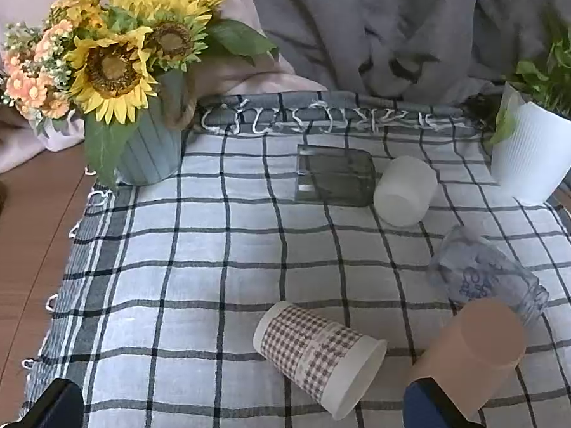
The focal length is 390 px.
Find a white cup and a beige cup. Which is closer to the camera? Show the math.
White cup: pixel (404, 193), depth ≈ 39.2 cm
Beige cup: pixel (334, 362), depth ≈ 26.7 cm
Comparison: 26.7 < 39.2
Closer to the camera: beige cup
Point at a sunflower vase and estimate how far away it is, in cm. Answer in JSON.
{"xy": [153, 150], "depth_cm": 47.0}
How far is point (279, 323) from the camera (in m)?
0.30
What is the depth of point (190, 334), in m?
0.36
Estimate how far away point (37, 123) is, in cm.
33.1
